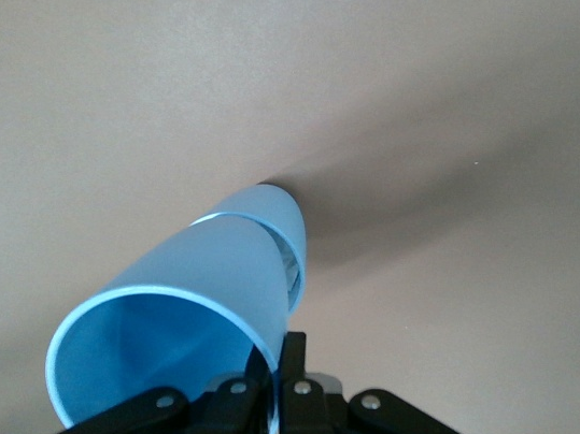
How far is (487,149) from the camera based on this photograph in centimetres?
30.2

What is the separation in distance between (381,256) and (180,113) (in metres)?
0.195

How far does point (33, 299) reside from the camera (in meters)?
0.393

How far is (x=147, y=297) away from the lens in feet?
0.597

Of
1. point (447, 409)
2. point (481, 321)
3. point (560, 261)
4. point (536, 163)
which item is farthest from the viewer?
point (447, 409)

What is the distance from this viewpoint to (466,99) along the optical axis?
0.291 metres

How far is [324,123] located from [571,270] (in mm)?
234

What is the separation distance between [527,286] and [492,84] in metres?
0.168

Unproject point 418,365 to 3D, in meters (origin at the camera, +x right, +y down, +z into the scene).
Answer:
(0.116, 0.134, 0.372)

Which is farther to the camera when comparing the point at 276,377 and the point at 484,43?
the point at 484,43

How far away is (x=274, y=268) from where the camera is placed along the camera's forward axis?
0.171 meters

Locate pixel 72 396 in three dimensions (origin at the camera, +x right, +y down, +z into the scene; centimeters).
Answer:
(-6.9, 5.8, 13.7)

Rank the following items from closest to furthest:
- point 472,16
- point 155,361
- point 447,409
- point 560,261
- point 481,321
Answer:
point 155,361
point 472,16
point 560,261
point 481,321
point 447,409

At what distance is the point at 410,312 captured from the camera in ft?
1.163

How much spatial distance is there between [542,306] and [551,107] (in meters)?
0.165

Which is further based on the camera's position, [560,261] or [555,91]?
[560,261]

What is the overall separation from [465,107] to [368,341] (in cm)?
21.2

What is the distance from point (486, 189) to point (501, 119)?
0.175ft

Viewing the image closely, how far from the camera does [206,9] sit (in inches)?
11.48

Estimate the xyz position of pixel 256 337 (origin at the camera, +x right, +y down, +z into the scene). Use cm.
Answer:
(-1.0, 3.6, 12.4)

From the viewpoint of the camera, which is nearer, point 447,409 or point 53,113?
point 53,113

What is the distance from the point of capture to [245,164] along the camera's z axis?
327 millimetres

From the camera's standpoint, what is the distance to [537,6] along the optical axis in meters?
0.267
